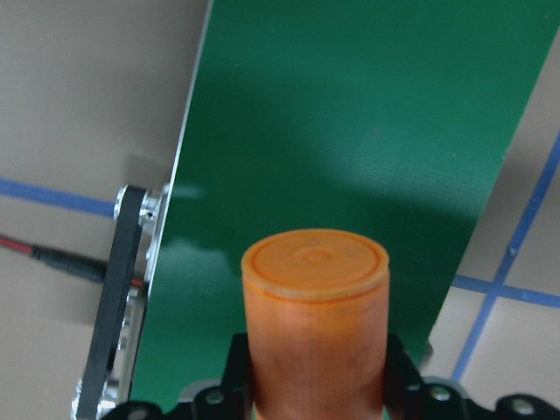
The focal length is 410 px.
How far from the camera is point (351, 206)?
0.19m

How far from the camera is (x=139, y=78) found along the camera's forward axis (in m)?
0.23

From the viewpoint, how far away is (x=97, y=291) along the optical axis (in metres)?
0.27

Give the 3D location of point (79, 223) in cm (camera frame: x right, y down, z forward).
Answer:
(-12.7, 0.7, 25.3)

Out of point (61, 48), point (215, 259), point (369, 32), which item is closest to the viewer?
point (369, 32)

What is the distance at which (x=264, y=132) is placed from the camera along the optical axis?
178 mm

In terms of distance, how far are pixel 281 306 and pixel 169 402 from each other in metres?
0.13

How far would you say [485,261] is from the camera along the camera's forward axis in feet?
0.98

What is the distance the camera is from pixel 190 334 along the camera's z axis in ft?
0.67

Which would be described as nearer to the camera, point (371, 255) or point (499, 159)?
point (371, 255)

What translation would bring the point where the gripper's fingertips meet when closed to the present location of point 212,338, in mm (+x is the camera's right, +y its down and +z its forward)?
(-48, 7, 45)

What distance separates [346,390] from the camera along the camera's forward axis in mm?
126

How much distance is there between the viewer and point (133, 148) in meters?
0.24

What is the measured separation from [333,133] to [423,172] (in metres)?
0.05

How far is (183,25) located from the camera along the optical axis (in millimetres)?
228

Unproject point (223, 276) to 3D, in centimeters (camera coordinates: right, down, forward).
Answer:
(-2.8, 3.2, 19.6)

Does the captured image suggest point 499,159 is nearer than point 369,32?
No

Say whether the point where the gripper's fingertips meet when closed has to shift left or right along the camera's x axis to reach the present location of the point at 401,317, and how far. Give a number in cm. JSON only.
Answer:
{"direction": "right", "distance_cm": 5.0}

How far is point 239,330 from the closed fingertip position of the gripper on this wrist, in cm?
5.7

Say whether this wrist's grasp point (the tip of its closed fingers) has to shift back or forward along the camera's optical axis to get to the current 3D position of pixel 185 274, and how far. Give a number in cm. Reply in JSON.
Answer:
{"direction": "forward", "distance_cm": 3.3}

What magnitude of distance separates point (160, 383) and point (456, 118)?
0.20m

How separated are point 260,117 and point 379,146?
0.184 ft

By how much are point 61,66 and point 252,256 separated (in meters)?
0.17

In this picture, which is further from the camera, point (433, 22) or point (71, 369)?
point (71, 369)

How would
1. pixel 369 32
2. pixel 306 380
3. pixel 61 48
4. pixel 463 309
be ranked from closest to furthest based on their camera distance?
1. pixel 306 380
2. pixel 369 32
3. pixel 61 48
4. pixel 463 309

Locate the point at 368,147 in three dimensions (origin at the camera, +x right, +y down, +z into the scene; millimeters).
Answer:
(40, -29, 185)

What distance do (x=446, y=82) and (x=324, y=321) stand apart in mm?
126
